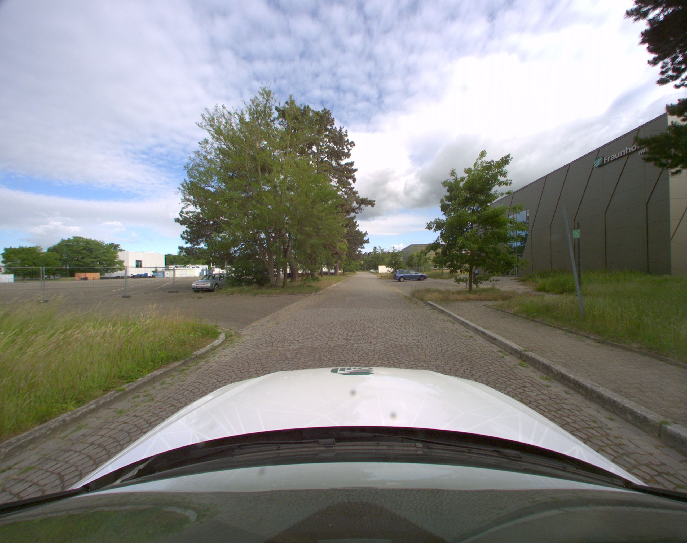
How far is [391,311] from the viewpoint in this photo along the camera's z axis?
951 centimetres

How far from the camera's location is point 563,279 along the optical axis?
14.6 meters

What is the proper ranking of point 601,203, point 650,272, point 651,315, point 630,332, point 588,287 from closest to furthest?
point 630,332
point 651,315
point 588,287
point 650,272
point 601,203

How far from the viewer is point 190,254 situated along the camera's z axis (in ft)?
73.5

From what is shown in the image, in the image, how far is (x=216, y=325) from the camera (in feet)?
23.2

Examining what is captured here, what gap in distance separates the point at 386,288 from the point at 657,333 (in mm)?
17641

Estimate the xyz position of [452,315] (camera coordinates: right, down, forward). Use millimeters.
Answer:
(3328, 1441, 8222)

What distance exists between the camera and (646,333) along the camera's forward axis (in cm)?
446

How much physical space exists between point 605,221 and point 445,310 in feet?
62.1

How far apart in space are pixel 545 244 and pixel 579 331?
24831 mm

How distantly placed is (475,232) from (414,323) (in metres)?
7.61

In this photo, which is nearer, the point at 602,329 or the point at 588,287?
the point at 602,329

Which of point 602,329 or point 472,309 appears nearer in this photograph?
point 602,329

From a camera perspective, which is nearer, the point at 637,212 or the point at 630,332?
the point at 630,332

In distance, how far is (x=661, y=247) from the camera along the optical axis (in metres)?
15.4

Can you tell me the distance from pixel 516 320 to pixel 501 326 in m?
0.97

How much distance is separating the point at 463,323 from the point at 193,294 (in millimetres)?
19522

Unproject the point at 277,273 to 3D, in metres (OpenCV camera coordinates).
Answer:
(-5.82, 0.26, 21.03)

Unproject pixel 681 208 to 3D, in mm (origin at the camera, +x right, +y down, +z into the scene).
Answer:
(19292, -3506, 14870)

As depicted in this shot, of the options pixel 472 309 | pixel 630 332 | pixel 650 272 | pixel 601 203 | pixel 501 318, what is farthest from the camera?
pixel 601 203

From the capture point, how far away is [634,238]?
55.5 ft

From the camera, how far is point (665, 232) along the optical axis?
1519cm

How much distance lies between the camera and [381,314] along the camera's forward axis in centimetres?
894
